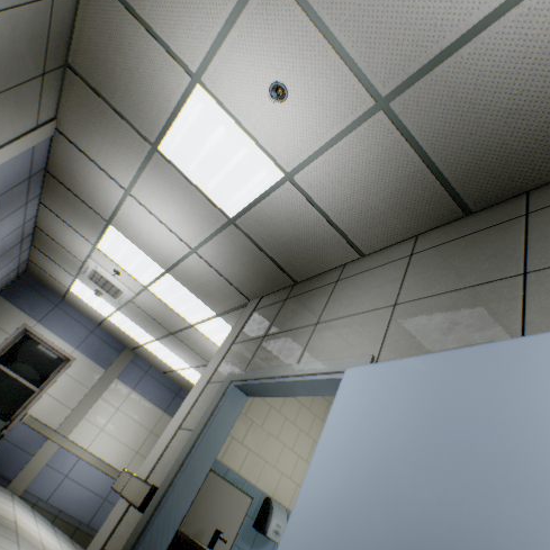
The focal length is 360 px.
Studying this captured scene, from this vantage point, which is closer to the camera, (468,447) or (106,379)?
(468,447)

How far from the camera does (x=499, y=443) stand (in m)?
1.14

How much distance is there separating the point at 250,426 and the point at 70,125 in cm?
375

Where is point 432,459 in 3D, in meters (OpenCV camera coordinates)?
(0.57, 0.65, 1.31)

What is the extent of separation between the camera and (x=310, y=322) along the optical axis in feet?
10.2

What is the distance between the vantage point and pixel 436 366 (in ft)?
5.14

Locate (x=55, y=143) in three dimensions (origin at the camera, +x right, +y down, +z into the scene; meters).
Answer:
(-2.49, -1.52, 4.18)

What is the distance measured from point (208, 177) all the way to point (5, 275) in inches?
251

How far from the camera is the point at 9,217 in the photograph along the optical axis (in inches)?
205

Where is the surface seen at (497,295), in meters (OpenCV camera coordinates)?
(1.13, 0.10, 1.77)

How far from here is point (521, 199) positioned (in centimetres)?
210

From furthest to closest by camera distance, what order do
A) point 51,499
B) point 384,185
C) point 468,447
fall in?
point 51,499
point 384,185
point 468,447

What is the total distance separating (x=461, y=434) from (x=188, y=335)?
19.8ft

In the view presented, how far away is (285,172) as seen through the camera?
9.55 feet

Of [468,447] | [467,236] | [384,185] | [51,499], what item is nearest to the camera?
[468,447]

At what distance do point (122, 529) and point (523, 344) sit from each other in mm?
3320

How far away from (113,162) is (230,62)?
2.11m

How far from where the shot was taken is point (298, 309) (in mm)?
3489

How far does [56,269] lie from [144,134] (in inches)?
212

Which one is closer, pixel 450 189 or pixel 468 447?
pixel 468 447

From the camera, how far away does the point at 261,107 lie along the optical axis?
2.54 meters

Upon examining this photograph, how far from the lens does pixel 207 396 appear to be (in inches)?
146

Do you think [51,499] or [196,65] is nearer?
[196,65]
